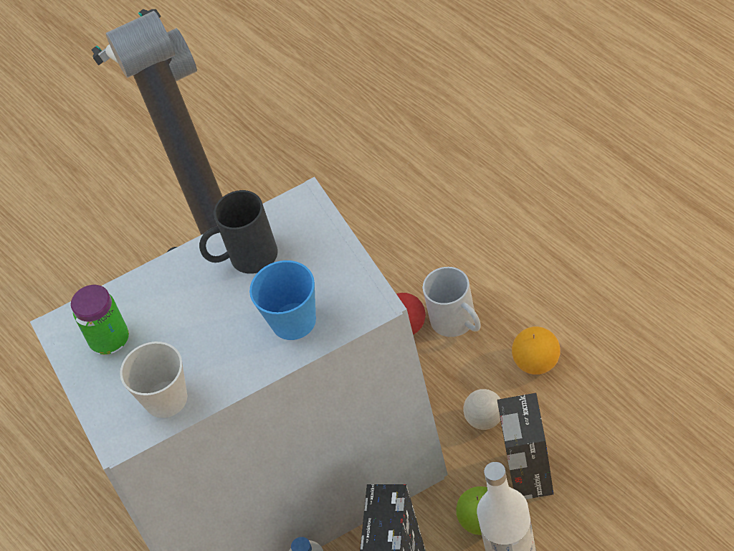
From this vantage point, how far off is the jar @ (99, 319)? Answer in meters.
2.34
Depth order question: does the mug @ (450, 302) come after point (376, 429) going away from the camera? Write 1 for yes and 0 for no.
1
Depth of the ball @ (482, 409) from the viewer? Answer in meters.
2.73
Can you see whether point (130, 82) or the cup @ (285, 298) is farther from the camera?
point (130, 82)
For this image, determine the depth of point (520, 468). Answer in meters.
2.61
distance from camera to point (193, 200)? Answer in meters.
2.86
